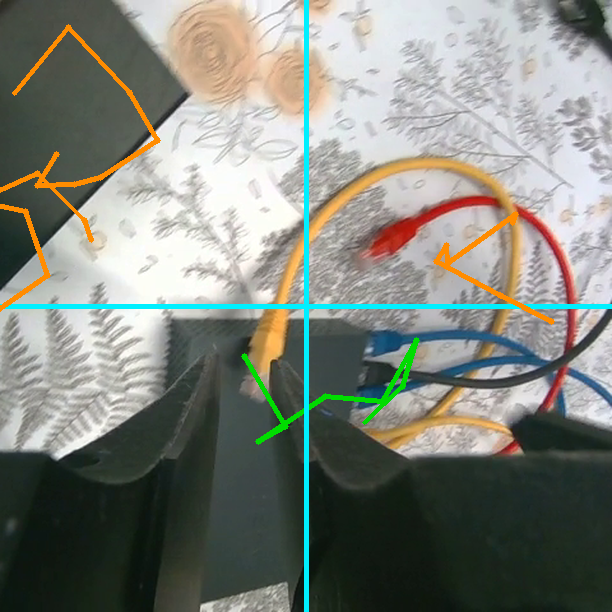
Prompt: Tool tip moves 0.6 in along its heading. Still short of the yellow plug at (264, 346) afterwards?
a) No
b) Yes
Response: b

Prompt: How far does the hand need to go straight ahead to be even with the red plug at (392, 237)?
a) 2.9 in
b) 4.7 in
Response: b

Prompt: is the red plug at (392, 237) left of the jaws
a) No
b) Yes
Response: a

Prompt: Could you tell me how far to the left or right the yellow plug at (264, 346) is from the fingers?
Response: Right: 0.3 in

